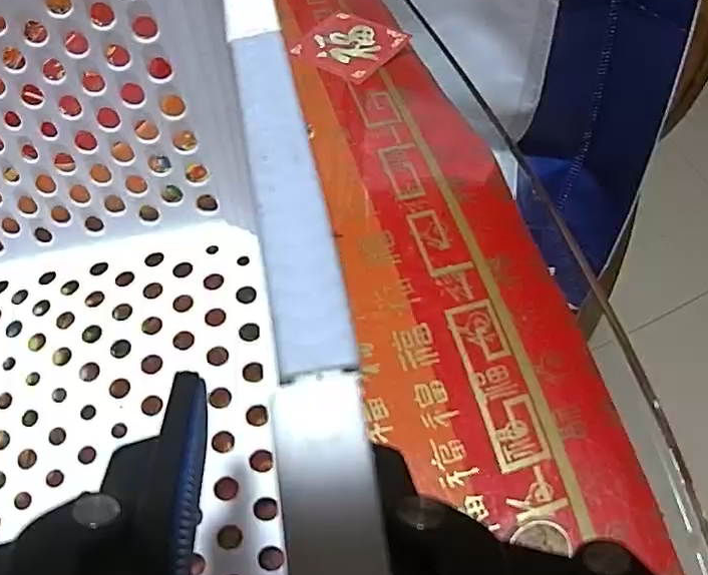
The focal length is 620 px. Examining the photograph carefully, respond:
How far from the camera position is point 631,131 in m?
0.455

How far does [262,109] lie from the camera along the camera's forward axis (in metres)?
0.100

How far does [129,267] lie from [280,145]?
152mm

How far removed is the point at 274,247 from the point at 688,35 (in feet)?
1.368

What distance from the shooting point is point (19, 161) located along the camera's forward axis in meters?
0.198

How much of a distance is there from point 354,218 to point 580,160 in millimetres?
338

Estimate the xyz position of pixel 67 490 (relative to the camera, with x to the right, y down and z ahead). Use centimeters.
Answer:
(-9.0, 6.8, 17.8)

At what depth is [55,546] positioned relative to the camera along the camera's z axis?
6.9cm

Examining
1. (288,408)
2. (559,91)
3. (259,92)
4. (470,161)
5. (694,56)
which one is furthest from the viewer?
(559,91)

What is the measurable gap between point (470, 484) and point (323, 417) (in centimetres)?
13.2

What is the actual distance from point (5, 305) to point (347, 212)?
14.6 cm

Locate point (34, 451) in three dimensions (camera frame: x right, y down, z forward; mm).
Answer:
(-106, 59, 185)

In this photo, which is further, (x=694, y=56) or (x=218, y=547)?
(x=694, y=56)

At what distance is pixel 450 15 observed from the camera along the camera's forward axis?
0.442m

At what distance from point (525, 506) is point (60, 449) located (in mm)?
153

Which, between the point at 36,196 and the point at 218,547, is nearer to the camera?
the point at 218,547

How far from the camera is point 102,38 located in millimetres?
167

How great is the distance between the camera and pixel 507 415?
0.202 m

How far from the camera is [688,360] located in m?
1.007

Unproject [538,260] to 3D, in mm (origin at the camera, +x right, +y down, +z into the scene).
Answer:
(73, -9, 237)

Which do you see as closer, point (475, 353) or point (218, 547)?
point (218, 547)

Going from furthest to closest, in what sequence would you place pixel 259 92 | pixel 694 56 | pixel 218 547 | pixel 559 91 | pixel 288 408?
pixel 559 91 > pixel 694 56 > pixel 218 547 > pixel 259 92 > pixel 288 408

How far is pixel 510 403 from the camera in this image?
20.5 centimetres
